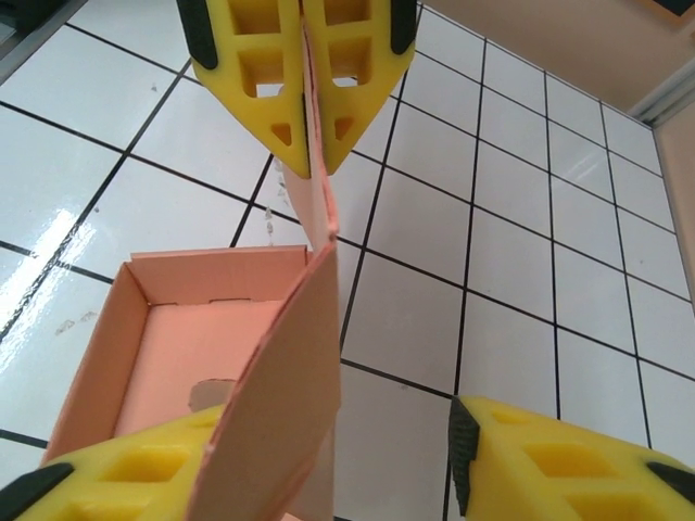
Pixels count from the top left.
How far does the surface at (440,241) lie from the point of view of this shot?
Roughly 398 millimeters.
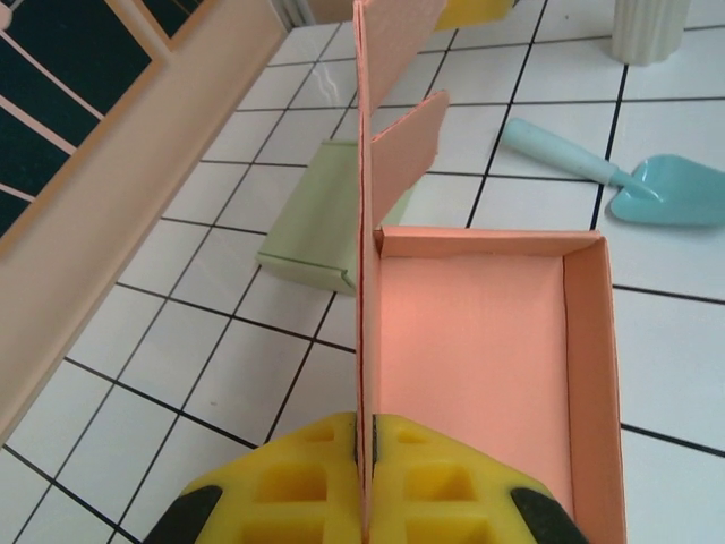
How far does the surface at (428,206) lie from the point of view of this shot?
Roughly 431 millimeters.
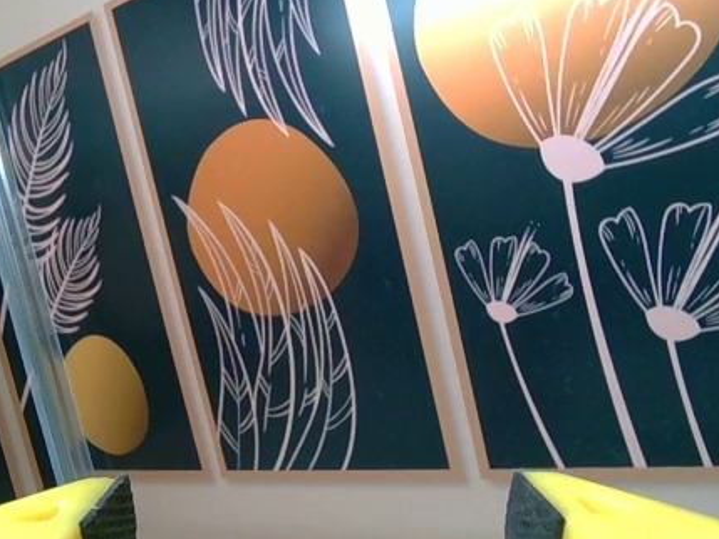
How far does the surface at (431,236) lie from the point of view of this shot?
Roughly 684 millimeters.
